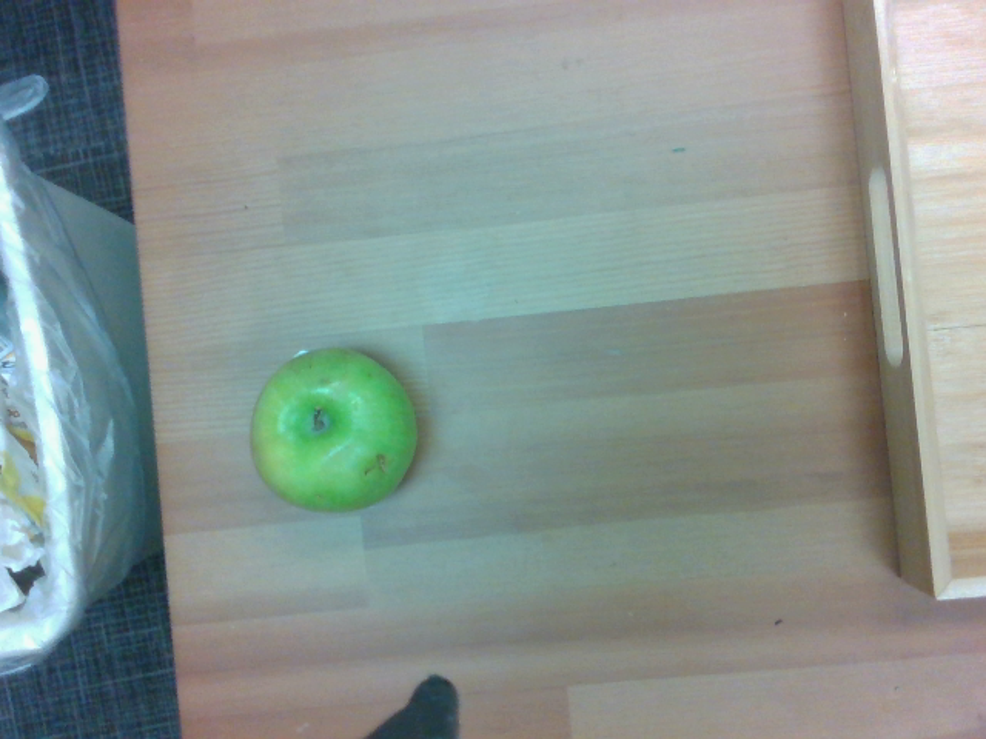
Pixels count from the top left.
Operator: Is the apple less or more of a hazard to an arm working on the left side of the view than to one on the right?
Robot: More.
Operator: If the hand sits mid-frame, which side of it, left or right, has less room to spare because of the apple?
Robot: Left.
